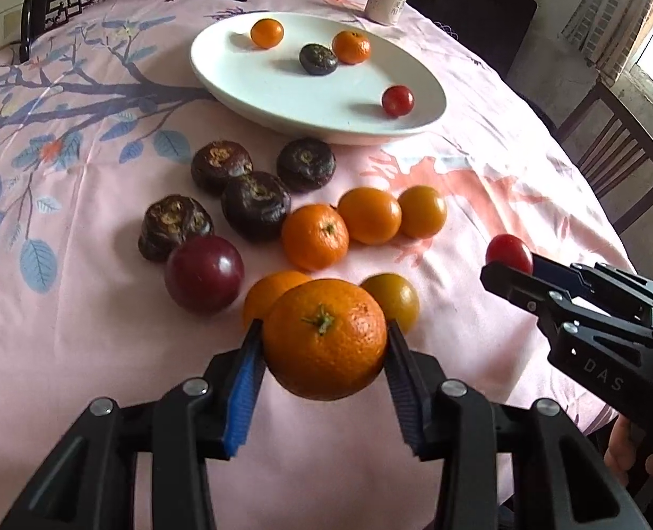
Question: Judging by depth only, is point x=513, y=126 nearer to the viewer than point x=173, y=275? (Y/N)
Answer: N.

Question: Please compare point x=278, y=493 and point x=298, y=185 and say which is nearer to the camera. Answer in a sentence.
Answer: Looking at point x=278, y=493 and point x=298, y=185, what sits nearer the lens is point x=278, y=493.

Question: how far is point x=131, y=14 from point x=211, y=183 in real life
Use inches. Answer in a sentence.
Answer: Between point x=211, y=183 and point x=131, y=14, the distance is 15.9 inches.

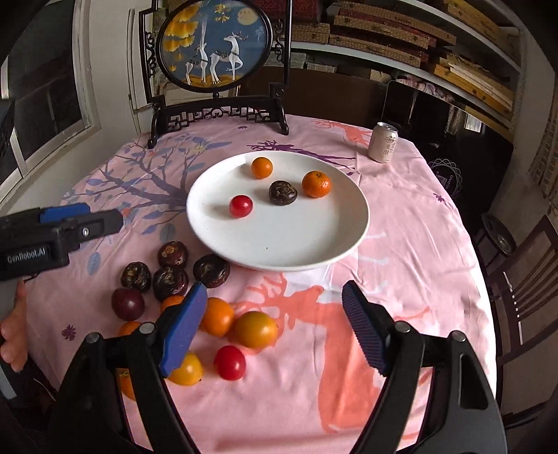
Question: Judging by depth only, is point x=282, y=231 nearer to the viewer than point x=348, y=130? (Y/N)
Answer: Y.

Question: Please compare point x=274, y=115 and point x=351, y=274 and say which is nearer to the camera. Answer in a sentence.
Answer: Looking at point x=274, y=115 and point x=351, y=274, what sits nearer the lens is point x=351, y=274.

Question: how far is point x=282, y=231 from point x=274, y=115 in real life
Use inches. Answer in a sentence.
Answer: Between point x=274, y=115 and point x=282, y=231, the distance is 17.2 inches.

